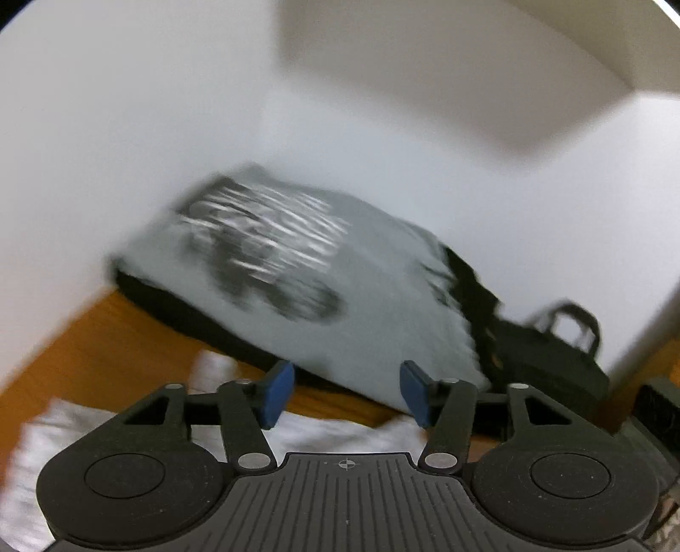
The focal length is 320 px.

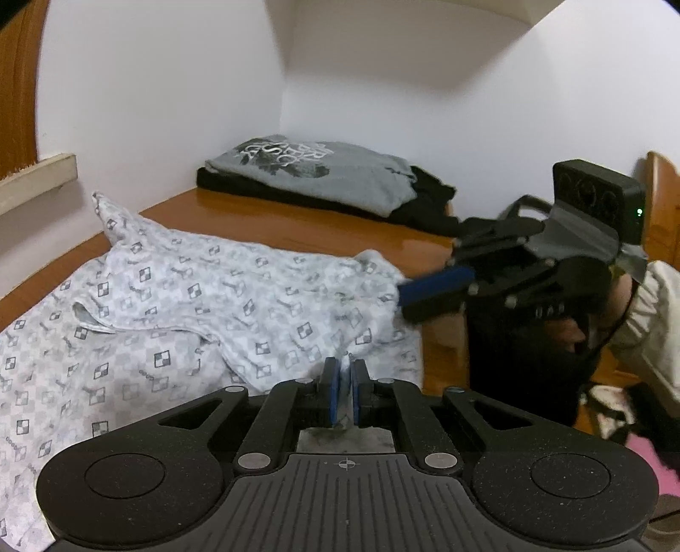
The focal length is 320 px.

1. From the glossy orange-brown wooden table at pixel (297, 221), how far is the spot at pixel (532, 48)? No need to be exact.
638 mm
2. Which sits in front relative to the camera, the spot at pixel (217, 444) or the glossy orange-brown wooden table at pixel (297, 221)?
the spot at pixel (217, 444)
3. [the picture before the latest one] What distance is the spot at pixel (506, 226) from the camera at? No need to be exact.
450 mm
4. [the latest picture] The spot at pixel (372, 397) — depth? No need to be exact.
93 mm
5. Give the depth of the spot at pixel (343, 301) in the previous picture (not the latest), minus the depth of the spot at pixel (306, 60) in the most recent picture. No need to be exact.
-321 mm
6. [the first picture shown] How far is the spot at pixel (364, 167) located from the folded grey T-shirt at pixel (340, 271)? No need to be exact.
233 mm
